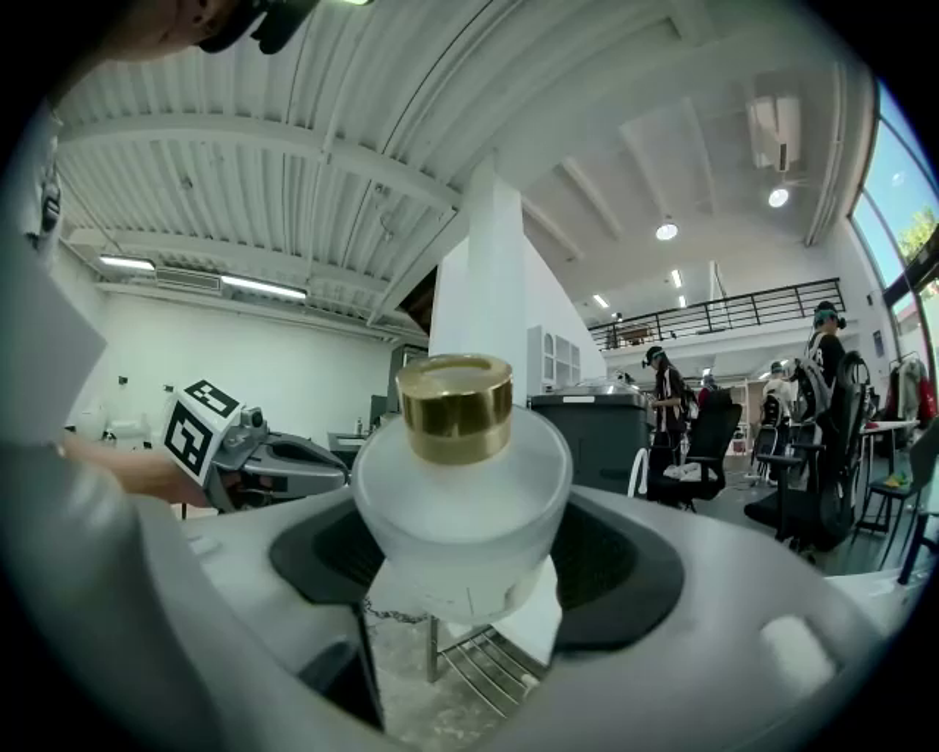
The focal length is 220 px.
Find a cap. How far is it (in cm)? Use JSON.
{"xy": [454, 407], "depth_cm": 6.2}
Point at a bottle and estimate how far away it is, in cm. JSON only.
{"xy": [458, 508], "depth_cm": 6.5}
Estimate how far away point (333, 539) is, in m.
0.063
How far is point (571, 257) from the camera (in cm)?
505.0
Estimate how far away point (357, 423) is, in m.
2.105
